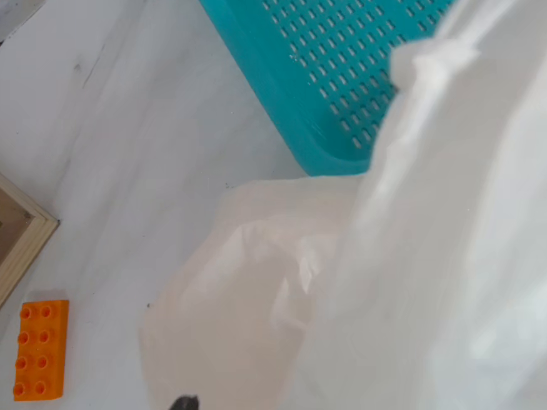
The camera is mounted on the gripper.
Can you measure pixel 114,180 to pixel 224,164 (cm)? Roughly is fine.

9 centimetres

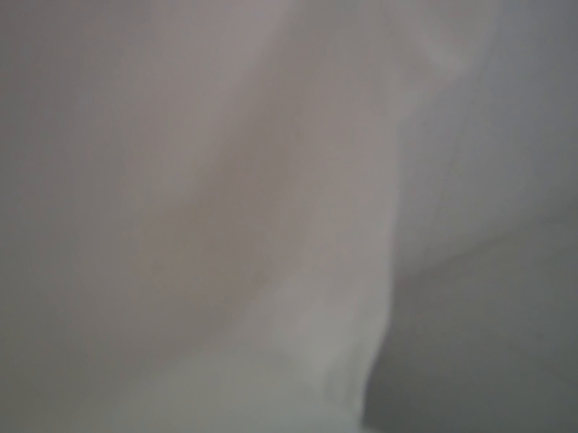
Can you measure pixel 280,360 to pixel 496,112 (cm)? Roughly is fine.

8 centimetres

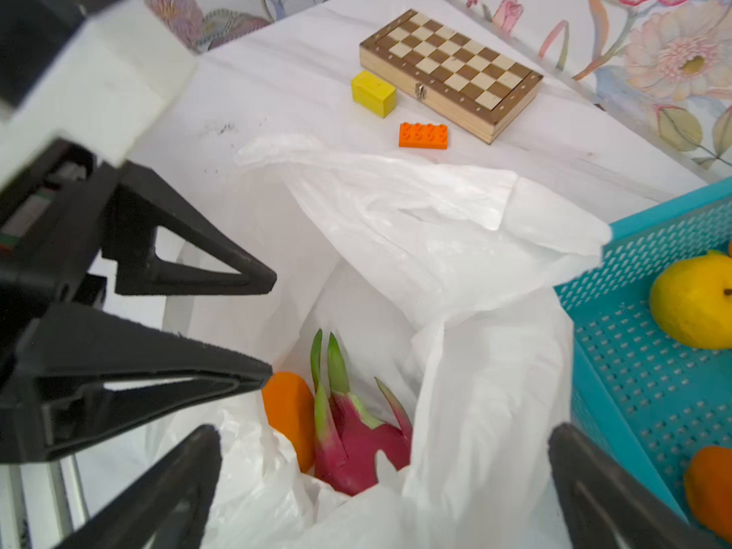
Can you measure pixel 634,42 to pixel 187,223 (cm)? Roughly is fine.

58 centimetres

